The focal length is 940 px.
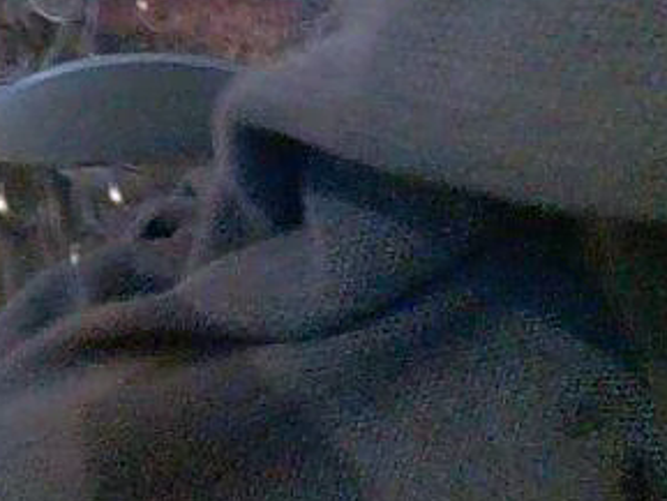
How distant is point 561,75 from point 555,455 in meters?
0.04

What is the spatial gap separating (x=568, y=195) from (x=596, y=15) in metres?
0.01

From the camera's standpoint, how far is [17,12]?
1.091ft

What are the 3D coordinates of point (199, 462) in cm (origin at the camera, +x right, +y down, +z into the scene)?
(-1.4, 2.2, 9.7)

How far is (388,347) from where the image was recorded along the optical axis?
10.2cm

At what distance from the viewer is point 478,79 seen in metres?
0.07

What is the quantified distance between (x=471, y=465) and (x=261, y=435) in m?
0.02

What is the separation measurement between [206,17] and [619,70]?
15.88 inches

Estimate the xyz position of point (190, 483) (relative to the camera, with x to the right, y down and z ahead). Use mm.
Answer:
(-15, 24, 96)

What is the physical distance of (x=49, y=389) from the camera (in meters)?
0.10

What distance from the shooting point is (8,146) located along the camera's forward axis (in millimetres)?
303

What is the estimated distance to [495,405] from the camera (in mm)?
98

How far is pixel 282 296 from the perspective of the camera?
103mm

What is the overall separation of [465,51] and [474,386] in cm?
3.8

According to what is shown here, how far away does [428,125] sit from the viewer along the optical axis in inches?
3.20

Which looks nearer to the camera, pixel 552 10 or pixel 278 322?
pixel 552 10

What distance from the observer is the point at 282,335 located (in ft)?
0.34

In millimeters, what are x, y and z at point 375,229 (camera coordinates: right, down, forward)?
(4, -2, 98)

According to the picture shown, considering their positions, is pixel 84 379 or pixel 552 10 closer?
pixel 552 10

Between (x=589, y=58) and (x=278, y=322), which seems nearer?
(x=589, y=58)

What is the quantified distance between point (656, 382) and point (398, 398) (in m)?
0.03
